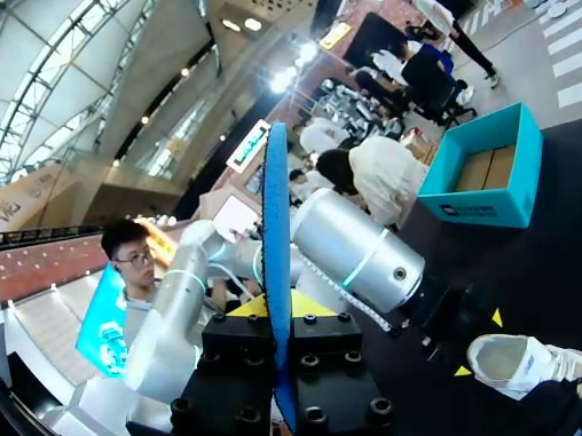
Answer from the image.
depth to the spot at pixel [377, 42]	4.30 meters
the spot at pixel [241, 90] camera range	6.01 meters
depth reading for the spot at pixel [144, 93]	4.35 meters
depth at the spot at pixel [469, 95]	2.13 meters
